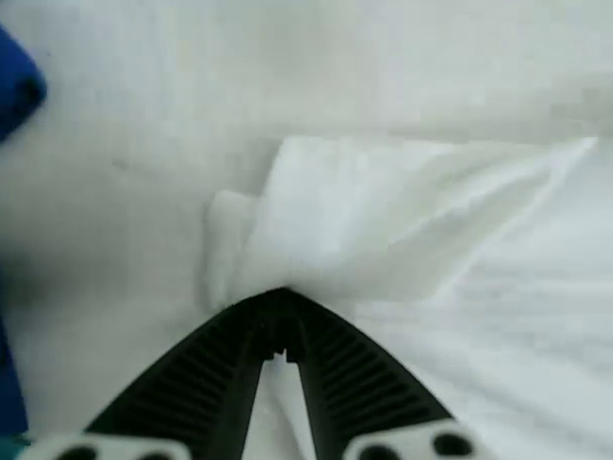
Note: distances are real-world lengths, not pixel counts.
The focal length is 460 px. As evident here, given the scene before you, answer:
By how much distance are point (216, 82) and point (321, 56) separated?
2.3 centimetres

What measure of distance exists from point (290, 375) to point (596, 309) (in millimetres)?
84

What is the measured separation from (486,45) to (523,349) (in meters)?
0.081

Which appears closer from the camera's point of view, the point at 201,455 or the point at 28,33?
the point at 201,455

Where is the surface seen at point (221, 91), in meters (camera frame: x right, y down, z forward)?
(-0.019, -0.030, 0.102)

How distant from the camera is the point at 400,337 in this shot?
0.127m

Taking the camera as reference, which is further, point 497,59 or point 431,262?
point 431,262

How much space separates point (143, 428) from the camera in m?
0.081

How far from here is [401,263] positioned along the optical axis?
0.120m

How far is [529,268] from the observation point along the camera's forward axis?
0.118 metres

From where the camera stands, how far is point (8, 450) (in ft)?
0.443

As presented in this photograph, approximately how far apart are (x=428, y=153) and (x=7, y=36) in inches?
3.44

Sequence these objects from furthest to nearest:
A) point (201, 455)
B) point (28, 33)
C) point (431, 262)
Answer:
point (431, 262)
point (28, 33)
point (201, 455)

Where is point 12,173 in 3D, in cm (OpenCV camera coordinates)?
(-6.9, -1.3, 10.9)

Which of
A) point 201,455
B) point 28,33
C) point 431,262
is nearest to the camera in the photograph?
point 201,455

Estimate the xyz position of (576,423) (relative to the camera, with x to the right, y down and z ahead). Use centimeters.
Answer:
(8.0, 5.7, 13.5)

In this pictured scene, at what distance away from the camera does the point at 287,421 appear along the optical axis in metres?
0.135

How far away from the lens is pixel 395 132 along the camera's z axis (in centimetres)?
10.5

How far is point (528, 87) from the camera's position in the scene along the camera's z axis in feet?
0.332

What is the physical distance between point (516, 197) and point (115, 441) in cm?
9.8

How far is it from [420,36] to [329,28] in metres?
0.019

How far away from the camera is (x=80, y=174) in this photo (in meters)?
0.109

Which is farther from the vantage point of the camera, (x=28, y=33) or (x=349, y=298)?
(x=349, y=298)
